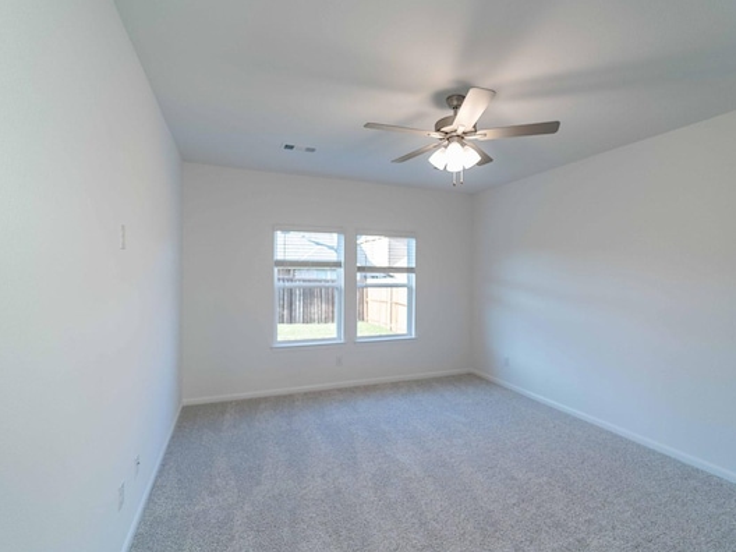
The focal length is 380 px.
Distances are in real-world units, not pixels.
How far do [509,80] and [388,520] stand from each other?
2.75m

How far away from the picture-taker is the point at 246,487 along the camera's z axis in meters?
2.61

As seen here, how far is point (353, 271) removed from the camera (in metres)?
4.90

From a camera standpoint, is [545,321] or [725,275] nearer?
[725,275]

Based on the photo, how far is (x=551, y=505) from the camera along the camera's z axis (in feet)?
7.84

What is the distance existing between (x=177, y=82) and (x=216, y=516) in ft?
8.83

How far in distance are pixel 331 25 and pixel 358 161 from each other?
2.13 meters

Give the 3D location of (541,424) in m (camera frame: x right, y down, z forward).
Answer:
(1.70, 1.45, 3.66)

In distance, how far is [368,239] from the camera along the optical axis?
505cm

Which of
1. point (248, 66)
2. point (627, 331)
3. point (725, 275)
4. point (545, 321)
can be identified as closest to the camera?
point (248, 66)

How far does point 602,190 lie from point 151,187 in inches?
153

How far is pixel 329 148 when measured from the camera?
3.60m

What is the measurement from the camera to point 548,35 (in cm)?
187

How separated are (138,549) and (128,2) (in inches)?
106

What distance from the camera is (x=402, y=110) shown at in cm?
274

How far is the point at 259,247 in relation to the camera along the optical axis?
4477 mm

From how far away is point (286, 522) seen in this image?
7.38 feet

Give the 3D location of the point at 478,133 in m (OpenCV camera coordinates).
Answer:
(0.71, -0.91, 2.40)

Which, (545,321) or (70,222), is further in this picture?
(545,321)

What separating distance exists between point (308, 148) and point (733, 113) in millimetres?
3339

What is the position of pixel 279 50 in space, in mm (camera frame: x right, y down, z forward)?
(-478, -1224, 2067)

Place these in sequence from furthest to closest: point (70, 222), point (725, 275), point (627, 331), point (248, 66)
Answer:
1. point (627, 331)
2. point (725, 275)
3. point (248, 66)
4. point (70, 222)

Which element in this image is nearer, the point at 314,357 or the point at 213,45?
the point at 213,45
